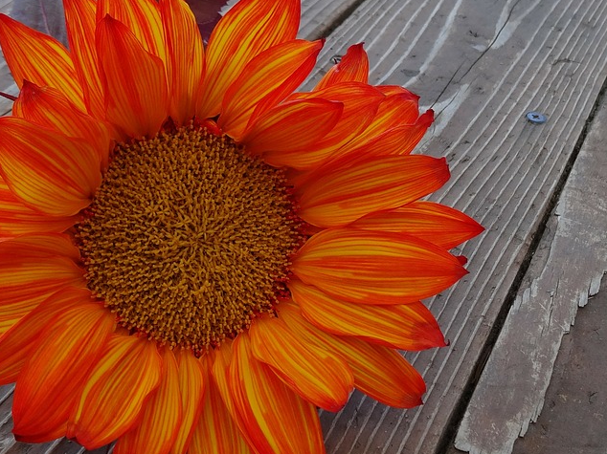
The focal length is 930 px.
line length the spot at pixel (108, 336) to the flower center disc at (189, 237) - 3.3 cm.
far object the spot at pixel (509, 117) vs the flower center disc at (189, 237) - The spot at pixel (509, 117).
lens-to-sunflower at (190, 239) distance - 24.8 cm.
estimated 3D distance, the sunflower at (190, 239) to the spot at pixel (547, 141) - 19.7 cm.
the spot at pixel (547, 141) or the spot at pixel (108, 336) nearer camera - The spot at pixel (108, 336).
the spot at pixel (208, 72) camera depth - 24.7 cm.
